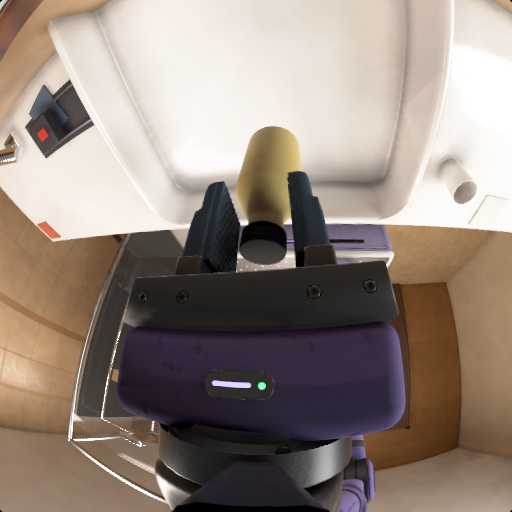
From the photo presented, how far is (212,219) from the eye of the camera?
0.323 ft

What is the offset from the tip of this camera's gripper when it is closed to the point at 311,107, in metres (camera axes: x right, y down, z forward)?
(0.091, -0.219, 0.174)

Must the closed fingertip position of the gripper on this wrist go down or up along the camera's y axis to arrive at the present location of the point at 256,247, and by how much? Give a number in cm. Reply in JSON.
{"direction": "down", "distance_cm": 2.8}

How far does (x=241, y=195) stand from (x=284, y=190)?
31 millimetres

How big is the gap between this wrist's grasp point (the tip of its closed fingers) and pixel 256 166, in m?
0.03

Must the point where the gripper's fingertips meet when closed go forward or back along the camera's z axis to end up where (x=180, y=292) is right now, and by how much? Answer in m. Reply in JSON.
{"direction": "back", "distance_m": 0.056}

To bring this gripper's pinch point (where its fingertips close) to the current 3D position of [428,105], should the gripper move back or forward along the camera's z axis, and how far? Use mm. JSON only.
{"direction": "forward", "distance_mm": 50}

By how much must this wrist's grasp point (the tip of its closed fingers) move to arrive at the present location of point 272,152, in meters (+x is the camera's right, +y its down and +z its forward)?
(0.009, -0.045, 0.023)

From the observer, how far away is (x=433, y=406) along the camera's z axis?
164.6cm

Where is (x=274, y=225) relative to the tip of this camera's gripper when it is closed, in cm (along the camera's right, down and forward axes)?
(0.8, 1.5, 0.1)

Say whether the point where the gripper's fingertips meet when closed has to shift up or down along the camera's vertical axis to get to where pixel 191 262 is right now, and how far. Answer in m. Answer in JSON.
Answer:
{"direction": "down", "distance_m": 0.036}

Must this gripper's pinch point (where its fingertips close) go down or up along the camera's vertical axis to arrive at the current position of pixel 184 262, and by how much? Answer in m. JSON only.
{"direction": "down", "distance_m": 0.036}

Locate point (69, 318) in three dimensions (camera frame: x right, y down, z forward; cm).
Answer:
(-196.9, 66.0, 163.0)

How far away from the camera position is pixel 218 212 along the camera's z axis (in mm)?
102

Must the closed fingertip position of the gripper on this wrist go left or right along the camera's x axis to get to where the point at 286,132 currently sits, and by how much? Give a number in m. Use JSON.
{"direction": "right", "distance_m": 0.025}

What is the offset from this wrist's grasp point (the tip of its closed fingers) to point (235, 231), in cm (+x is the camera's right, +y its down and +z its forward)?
(-1.5, 1.9, 0.1)

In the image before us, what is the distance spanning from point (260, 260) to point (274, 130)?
12.1 cm

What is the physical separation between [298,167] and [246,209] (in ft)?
0.18

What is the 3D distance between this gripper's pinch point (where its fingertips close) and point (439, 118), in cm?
28.9

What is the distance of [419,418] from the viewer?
162.8 centimetres
